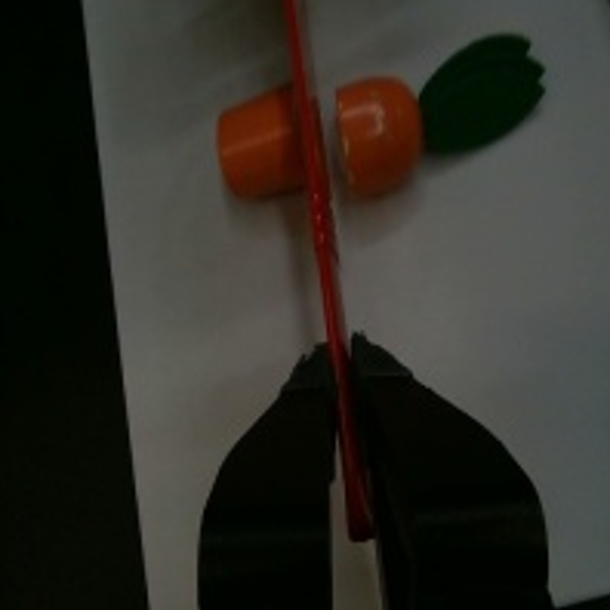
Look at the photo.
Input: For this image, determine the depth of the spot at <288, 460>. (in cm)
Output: About 8.6 cm
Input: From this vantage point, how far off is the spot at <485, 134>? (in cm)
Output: About 22.2 cm
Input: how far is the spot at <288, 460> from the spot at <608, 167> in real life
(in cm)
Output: About 19.4 cm
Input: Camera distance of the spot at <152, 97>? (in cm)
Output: About 28.4 cm
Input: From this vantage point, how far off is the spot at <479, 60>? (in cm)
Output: About 22.5 cm
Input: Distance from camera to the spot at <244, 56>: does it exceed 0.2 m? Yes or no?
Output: Yes
